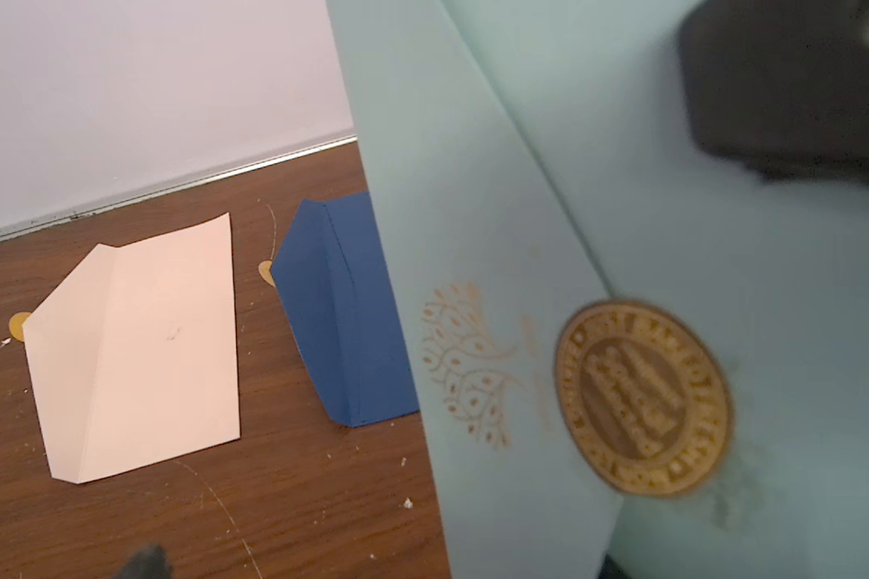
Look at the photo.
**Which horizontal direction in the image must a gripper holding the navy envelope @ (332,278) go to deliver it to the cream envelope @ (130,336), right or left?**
left

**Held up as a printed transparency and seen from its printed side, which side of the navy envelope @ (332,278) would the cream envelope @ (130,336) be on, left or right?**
left

